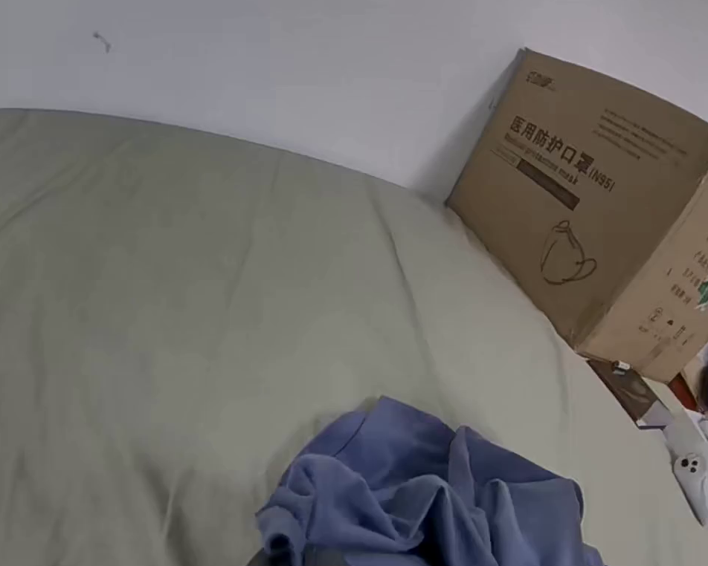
Next, the distance between pixel (346, 121) and pixel (216, 324). In meters, please.
Answer: about 0.771 m
Next, the distance between pixel (643, 252) and pixel (531, 251). In meters, please.
Answer: about 0.266 m
Next, the distance between pixel (607, 105) and pixel (338, 252). In meters, please.
Answer: about 0.662 m
Pick the nearer of pixel (216, 324) and pixel (195, 176).
Answer: pixel (216, 324)
Depth estimate for pixel (346, 121), please. In meters, please.
Answer: about 0.987 m
Give me the range from the camera to pixel (531, 251). In meters, please.
Answer: about 0.877 m
Guess how far pixel (607, 105) is from the lens. In meters, please.
Answer: about 0.743 m
